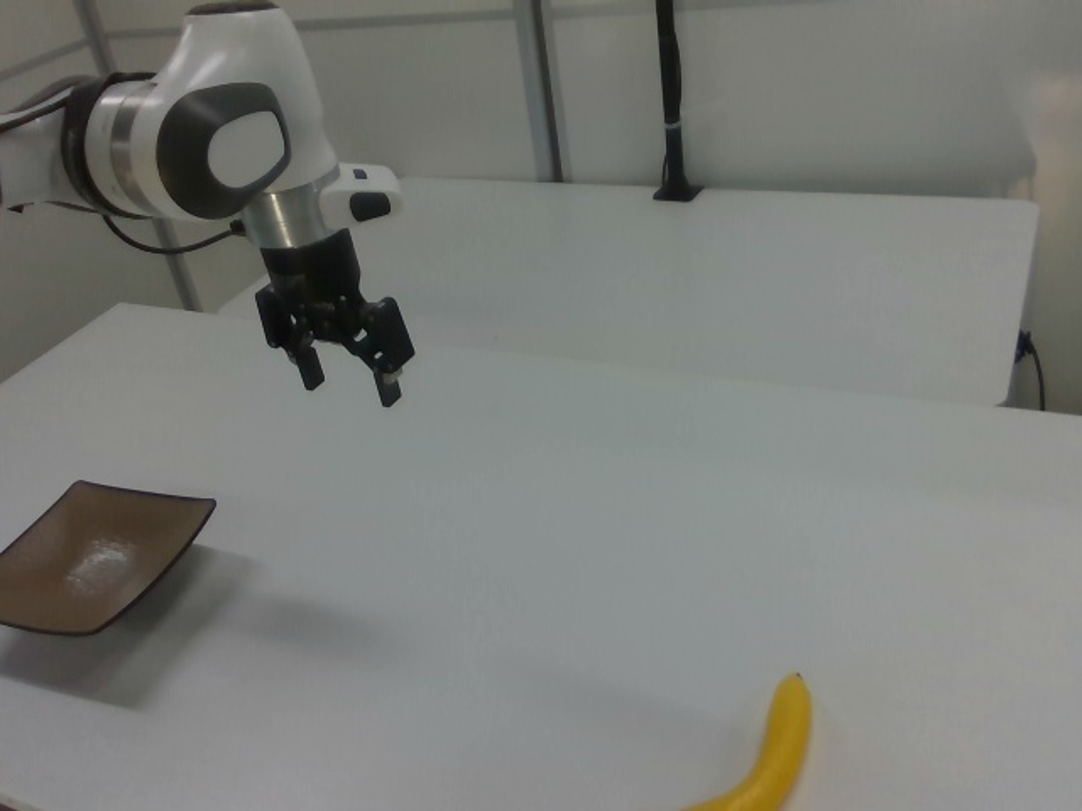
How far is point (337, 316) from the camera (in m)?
0.882
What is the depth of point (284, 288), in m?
0.852
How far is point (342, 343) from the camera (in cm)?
89.0
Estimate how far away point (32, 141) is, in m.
0.718
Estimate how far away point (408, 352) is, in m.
0.891
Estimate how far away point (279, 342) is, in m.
0.946
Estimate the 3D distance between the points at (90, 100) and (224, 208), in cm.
12.2
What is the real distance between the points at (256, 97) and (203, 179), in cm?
7.6
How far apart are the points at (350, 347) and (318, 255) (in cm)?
8.9
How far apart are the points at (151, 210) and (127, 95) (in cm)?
8.0
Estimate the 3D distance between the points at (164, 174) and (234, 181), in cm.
4.7
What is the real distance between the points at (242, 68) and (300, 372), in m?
0.307
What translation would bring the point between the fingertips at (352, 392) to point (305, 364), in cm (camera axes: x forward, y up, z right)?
0.2, 2.7, -4.4
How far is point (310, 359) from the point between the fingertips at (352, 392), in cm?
5.2
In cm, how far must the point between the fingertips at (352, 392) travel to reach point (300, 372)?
5.3
